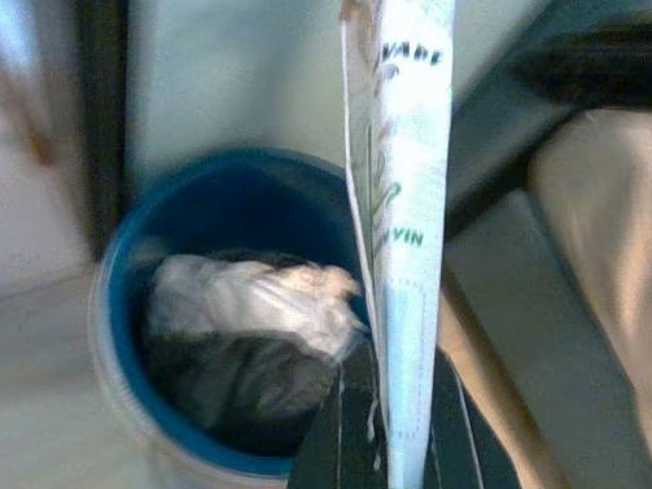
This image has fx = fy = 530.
does the surface at (407, 442) exceed 30 mm in distance from the camera Yes.
Less than 2000 mm from the camera: is that where the surface at (467, 313) is? Yes.
How far is the surface at (445, 38) from where the picture was taken, in millimeters? 85 mm.
